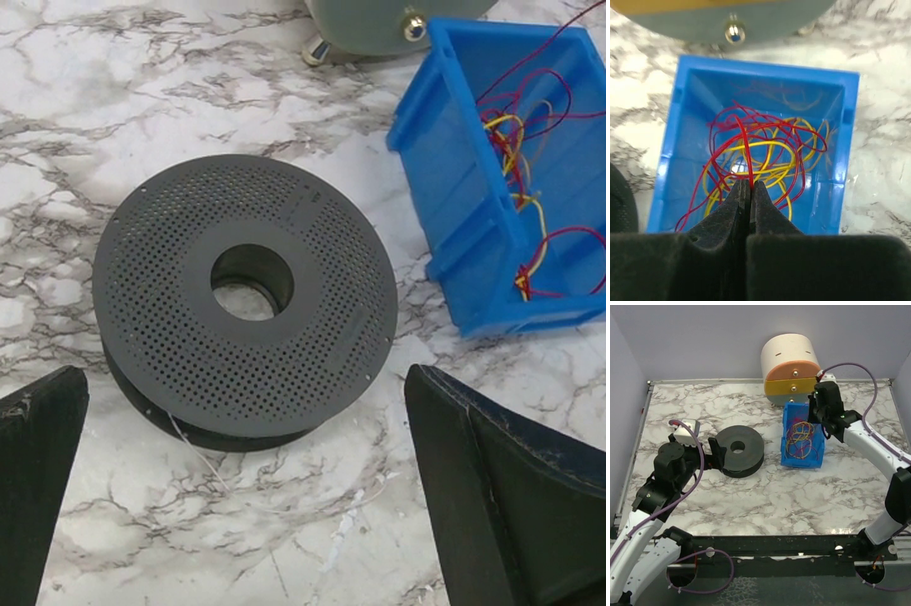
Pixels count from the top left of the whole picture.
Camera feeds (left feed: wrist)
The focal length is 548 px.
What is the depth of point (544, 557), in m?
0.08
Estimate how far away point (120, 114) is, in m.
0.46
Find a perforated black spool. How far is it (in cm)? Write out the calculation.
Position in the image: (164, 290)
Opposite edges: (99, 333), (390, 269)
Size in pixels = √((390 - 99)² + (333 - 269)²) = 298 px
Physical size ≈ 19.5 cm
Distance = focal length · physical size / size in pixels = 548 · 19.5 / 298 = 35.9 cm
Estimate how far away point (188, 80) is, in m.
0.49
